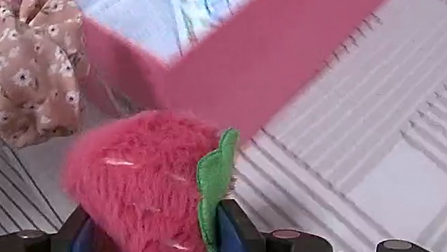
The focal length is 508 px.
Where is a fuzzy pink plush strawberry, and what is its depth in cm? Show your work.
Location: (142, 200)
Endpoints: (69, 197), (215, 216)
Size in pixels = sqrt((215 - 69)^2 + (216 - 197)^2) = 147 px
Actual size: about 4.1 cm
Depth = focal length * actual size / size in pixels = 508 * 4.1 / 147 = 14.2 cm
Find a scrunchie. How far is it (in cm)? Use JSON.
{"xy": [20, 65], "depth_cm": 17.5}
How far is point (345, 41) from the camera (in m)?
0.350
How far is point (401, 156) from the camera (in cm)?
28.6
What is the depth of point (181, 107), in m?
0.248
